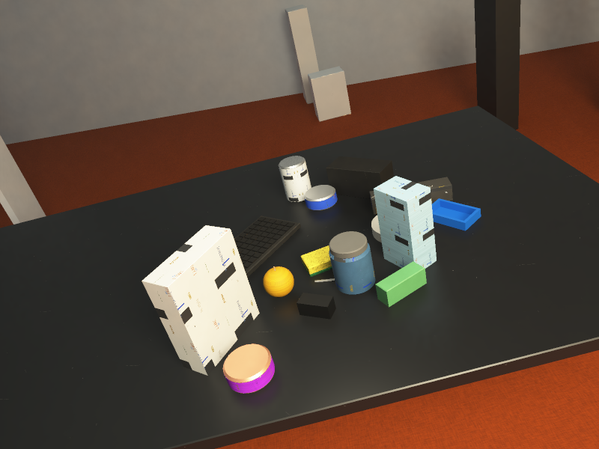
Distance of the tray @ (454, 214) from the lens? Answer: ~112.6 cm
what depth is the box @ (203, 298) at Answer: ~83.8 cm
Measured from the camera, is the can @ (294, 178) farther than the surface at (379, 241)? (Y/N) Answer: Y
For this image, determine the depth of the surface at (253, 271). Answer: ~110.6 cm
